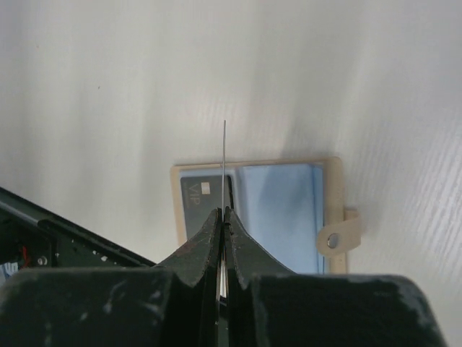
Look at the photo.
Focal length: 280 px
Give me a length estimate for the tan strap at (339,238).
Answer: 0.038 meters.
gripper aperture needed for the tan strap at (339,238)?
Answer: 0.024 meters.
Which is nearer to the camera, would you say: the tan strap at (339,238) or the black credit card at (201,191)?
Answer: The tan strap.
